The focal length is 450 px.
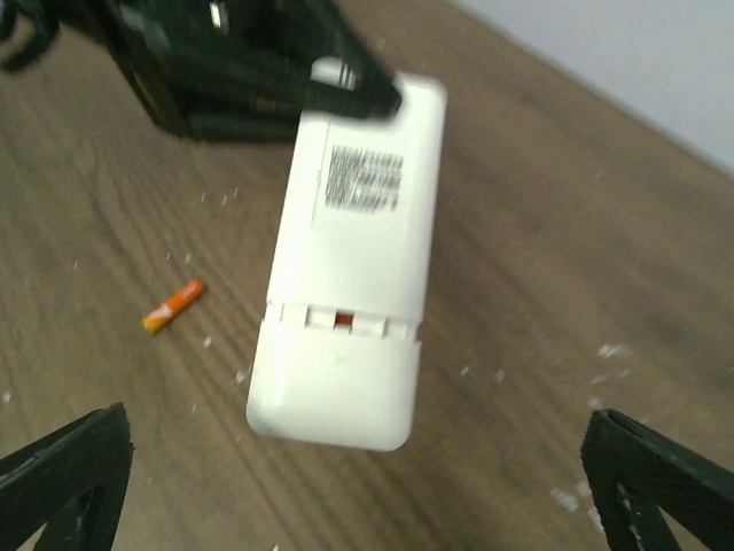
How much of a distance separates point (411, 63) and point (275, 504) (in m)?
0.461

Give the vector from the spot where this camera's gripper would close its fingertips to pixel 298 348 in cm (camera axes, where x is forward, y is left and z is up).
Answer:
(4.6, 2.2, 1.1)

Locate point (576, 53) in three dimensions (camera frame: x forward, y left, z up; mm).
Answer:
(548, -262, 275)

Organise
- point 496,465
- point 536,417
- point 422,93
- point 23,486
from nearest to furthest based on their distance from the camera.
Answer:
point 23,486
point 422,93
point 496,465
point 536,417

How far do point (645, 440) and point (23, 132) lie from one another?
1.537ft

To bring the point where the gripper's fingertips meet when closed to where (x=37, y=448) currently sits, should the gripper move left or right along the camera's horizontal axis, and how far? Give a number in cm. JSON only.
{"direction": "left", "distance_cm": 5.6}

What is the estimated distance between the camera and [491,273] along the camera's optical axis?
0.340m

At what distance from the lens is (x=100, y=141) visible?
1.228 ft

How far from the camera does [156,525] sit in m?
0.221

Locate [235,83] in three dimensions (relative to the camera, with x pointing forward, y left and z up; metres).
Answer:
(0.149, 0.043, 0.064)

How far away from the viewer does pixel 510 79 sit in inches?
20.07

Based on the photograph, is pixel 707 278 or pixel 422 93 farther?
pixel 707 278

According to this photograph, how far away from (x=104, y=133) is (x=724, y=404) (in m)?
0.516

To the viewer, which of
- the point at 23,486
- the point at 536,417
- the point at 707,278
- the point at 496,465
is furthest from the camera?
the point at 707,278

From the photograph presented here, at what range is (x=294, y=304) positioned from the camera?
0.477ft

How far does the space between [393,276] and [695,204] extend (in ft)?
1.344

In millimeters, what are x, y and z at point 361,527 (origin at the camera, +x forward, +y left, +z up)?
(231, 2, -131)

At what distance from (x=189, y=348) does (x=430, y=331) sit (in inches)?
6.15

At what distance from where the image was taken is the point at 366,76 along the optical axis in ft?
0.510

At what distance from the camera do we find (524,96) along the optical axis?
492mm

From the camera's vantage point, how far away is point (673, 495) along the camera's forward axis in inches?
2.65

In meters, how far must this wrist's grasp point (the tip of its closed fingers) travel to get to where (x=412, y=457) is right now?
0.176

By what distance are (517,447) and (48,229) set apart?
1.145ft

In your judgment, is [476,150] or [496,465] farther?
[476,150]

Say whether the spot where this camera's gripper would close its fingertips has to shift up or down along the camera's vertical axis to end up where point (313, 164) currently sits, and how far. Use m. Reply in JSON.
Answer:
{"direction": "up", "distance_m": 0.073}

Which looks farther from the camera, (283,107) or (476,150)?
(476,150)

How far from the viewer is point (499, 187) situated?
39.8cm
